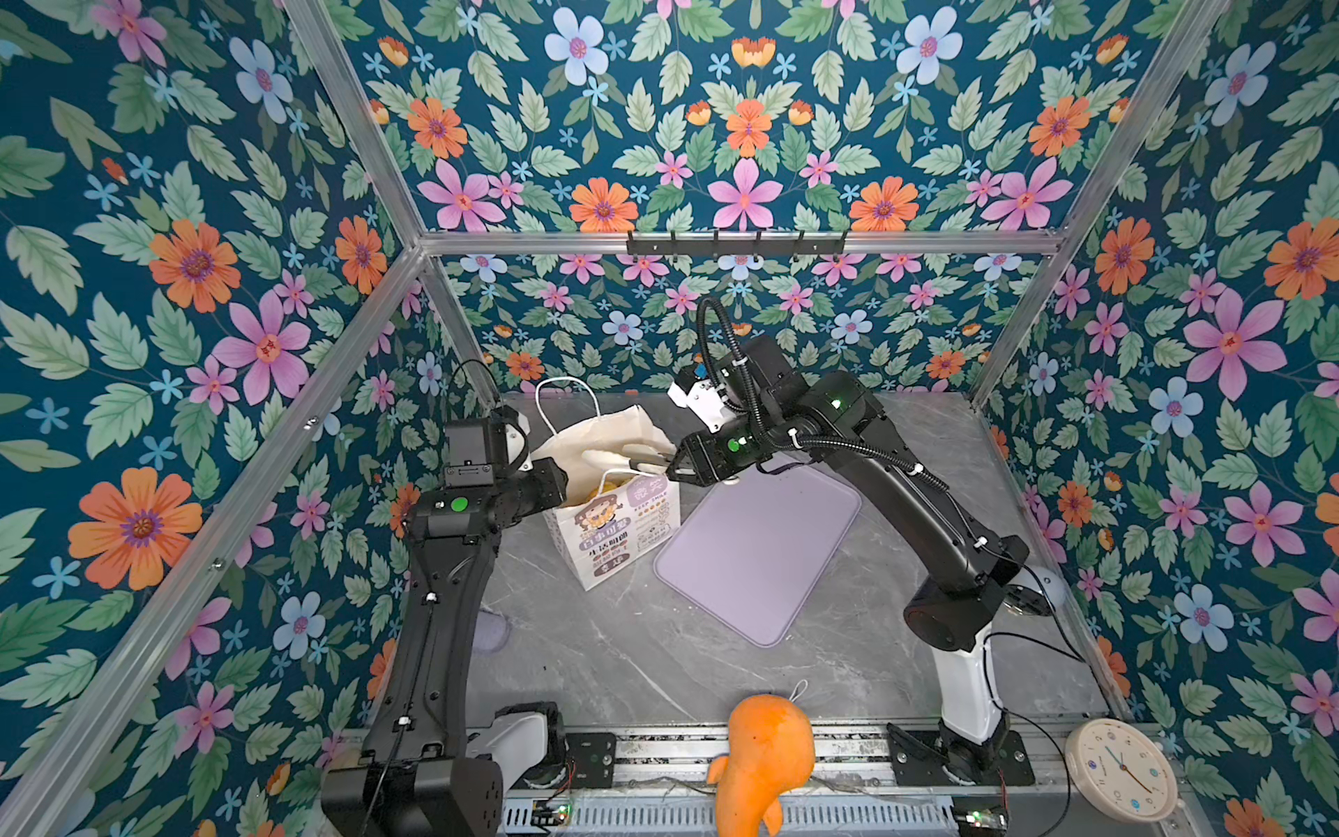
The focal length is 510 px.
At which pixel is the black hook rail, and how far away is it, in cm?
(674, 246), 93.6 cm
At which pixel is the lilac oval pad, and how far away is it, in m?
(492, 630), 0.859 m
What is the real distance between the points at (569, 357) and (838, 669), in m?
0.859
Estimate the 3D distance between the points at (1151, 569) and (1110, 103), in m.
0.728
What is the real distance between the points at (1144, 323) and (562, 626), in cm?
107.0
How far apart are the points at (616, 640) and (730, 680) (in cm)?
20.5
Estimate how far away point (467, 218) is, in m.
0.932
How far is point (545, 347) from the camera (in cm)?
116.5
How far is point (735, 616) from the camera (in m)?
0.887
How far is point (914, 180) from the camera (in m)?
0.863
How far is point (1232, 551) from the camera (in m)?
0.673
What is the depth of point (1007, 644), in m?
0.864
